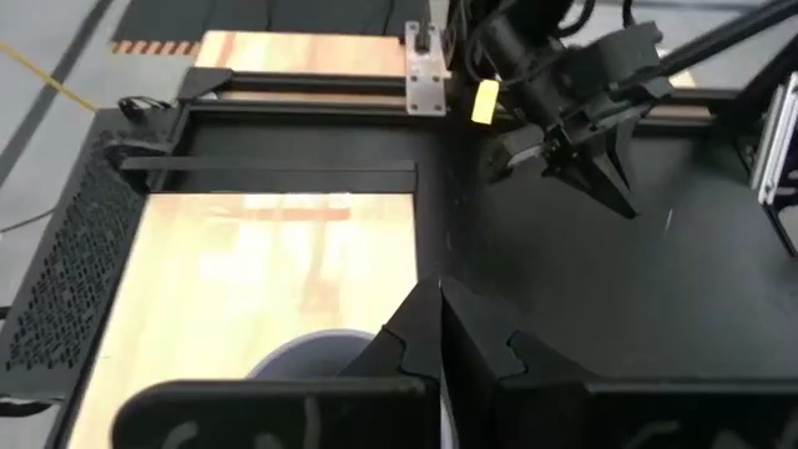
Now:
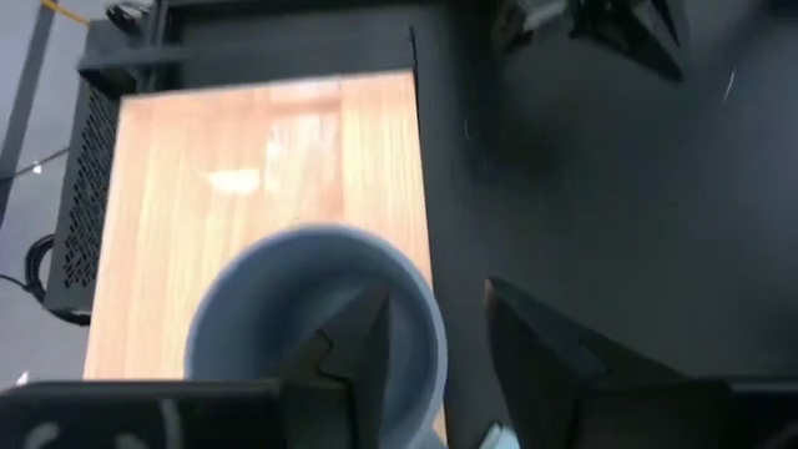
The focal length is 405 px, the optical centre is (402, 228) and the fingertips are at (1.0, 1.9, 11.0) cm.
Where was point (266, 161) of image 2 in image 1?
[276, 262]
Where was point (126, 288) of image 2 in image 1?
[122, 375]
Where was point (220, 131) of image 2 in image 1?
[237, 231]
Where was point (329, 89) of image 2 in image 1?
[340, 202]
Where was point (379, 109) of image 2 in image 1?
[381, 225]
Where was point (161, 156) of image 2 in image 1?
[179, 248]
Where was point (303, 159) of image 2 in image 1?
[309, 263]
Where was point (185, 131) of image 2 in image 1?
[205, 228]
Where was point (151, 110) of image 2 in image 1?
[177, 207]
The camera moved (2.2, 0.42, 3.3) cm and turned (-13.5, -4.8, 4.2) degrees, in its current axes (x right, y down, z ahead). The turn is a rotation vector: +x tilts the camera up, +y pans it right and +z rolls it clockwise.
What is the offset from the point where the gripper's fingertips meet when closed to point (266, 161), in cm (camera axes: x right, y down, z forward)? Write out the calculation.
Same point in image 1: (276, 262)
Lens distortion: small
Without the rotation = (276, 262) rotated by (13.5, 4.8, -4.2) degrees = (311, 174)
Disparity in x = 311 - 266 = 45 px
Pixels from centre = 311 - 402 = -91 px
Depth = (focal length · move right - pixels from centre · move ahead) / disparity = (405 · 2.2 - (-91) · 3.3) / 45 = (891 - (-300.3)) / 45 = 1191.3 / 45 = 26.5 cm
Right of the camera = (x - centre x) · depth / focal length = (266 - 402) · 26.5 / 405 = -8.9 cm
Down from the camera = (y - centre y) · depth / focal length = (161 - 228) · 26.5 / 405 = -4.4 cm
Offset = (right, down, depth) - fingertips = (-8.9, -4.4, 26.5) - (1.0, 1.9, 11.0) = (-9.9, -6.3, 15.5) cm
Between the fingers? no
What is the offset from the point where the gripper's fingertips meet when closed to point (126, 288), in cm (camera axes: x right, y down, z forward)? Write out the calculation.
Same point in image 1: (122, 375)
Lens distortion: small
Without the rotation = (122, 375) rotated by (13.5, 4.8, -4.2) degrees = (190, 286)
Disparity in x = 190 - 126 = 64 px
Pixels from centre = 190 - 402 = -212 px
Depth = (focal length · move right - pixels from centre · move ahead) / disparity = (405 · 2.2 - (-212) · 3.3) / 64 = (891 - (-699.6)) / 64 = 1590.6 / 64 = 24.9 cm
Right of the camera ≈ -17.2 cm
Down from the camera ≈ 3.7 cm
Offset = (right, down, depth) - fingertips = (-17.2, 3.7, 24.9) - (1.0, 1.9, 11.0) = (-18.2, 1.8, 13.9) cm
Between the fingers? no
